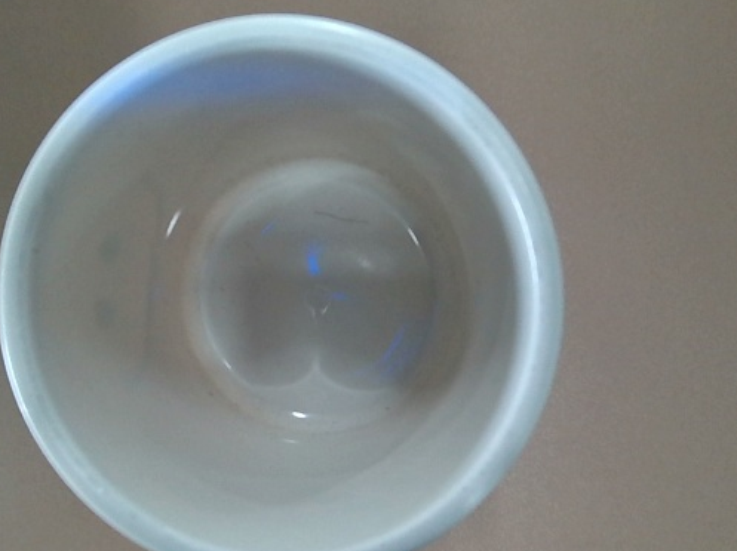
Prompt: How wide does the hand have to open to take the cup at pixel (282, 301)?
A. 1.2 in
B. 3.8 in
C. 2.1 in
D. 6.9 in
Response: B

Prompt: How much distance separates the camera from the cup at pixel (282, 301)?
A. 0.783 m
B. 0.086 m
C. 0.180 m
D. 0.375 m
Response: C

